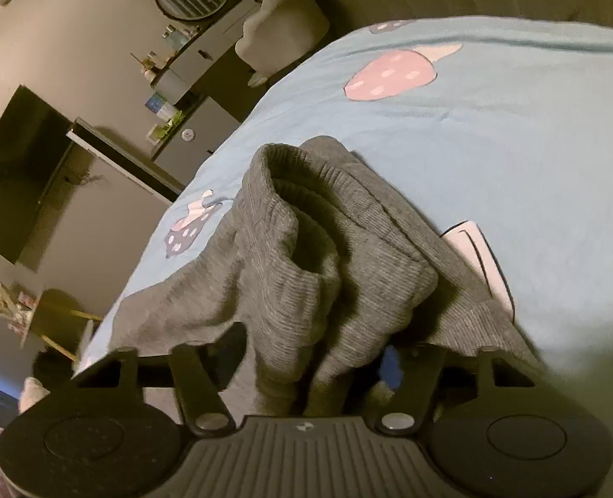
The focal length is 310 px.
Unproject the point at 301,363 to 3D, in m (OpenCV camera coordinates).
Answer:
(-0.002, 0.042, 0.112)

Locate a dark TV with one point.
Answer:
(9,171)

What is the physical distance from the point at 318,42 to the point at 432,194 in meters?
1.34

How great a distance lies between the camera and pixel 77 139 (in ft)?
4.10

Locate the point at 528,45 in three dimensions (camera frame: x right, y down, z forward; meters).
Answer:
(0.235, -0.218, 0.221)

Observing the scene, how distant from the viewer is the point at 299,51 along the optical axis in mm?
1179

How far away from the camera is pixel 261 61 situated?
1192 mm

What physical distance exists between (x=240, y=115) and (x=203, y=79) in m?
0.27

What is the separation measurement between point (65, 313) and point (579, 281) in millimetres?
2461

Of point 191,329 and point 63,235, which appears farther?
point 63,235

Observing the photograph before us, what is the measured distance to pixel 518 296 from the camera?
5.39 inches

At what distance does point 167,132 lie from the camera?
1412 mm

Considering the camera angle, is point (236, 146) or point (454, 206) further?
point (236, 146)

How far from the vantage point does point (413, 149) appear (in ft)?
0.79

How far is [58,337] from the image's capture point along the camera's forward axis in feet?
5.49

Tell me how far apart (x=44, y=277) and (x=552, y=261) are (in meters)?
2.48

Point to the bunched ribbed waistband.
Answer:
(301, 264)

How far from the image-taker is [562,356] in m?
0.11

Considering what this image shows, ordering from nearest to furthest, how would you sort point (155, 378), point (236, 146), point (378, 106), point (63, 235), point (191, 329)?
point (155, 378), point (191, 329), point (378, 106), point (236, 146), point (63, 235)
